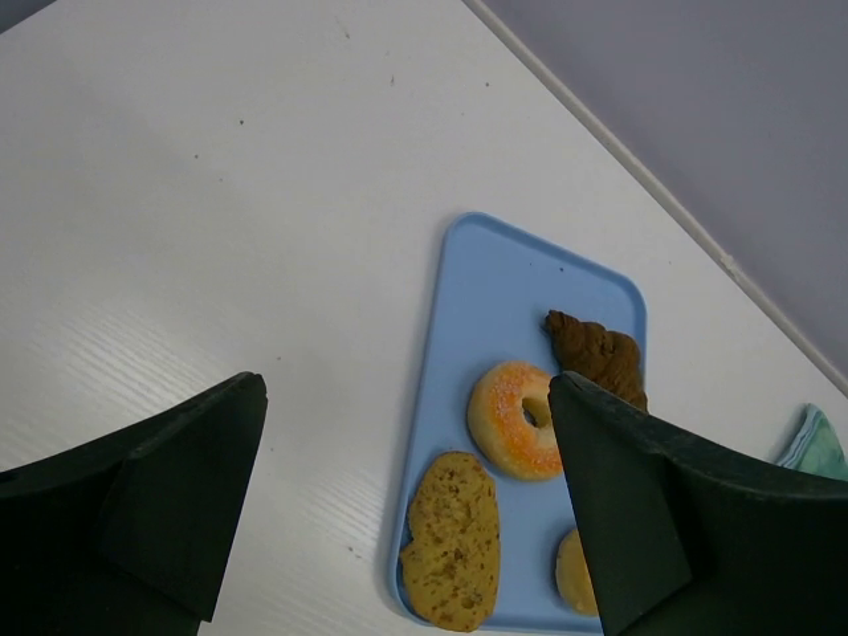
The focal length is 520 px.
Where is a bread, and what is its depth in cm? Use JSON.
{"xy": [452, 557], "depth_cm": 32.4}
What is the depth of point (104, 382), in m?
0.285
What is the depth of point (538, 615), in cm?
37.7
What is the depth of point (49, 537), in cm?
6.5
